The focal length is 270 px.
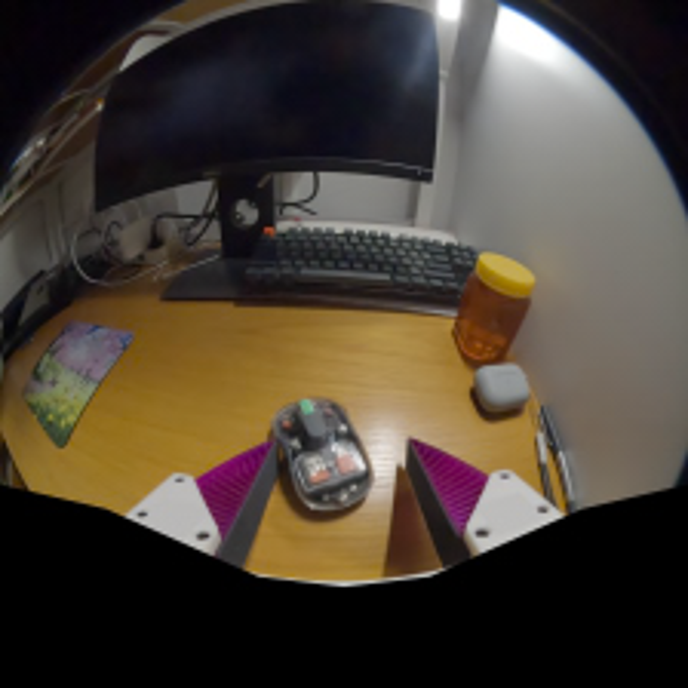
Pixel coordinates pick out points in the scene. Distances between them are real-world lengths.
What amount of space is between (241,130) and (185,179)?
10.2 cm

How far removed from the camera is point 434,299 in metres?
0.36

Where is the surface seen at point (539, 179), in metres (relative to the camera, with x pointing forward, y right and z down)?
(0.212, 0.240, -0.202)

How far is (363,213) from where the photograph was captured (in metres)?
0.55

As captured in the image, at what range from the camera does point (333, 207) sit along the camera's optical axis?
21.19 inches

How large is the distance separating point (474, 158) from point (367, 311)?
0.36 m

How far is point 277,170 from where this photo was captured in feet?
0.89

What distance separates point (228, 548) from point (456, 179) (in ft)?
2.08

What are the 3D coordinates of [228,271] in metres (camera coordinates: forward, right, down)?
(0.411, -0.194, -0.119)

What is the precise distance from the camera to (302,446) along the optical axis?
0.562ft

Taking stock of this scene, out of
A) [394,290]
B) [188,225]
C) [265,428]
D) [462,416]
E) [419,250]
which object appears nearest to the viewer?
[265,428]

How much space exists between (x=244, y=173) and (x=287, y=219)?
0.797ft

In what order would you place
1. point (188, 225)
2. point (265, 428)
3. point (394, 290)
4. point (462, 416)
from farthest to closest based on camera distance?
point (188, 225) → point (394, 290) → point (462, 416) → point (265, 428)

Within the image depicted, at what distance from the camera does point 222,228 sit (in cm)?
41.2

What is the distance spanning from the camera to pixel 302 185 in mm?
510

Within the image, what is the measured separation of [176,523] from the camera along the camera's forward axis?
6.3 cm

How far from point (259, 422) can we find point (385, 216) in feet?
1.68

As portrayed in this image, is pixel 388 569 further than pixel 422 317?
No

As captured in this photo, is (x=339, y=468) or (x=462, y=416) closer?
(x=339, y=468)

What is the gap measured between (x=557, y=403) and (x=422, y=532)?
0.20 m

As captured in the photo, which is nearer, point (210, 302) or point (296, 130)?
point (296, 130)

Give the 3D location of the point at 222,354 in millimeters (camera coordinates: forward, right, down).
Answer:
(285, -139, 13)

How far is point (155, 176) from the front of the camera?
250 millimetres
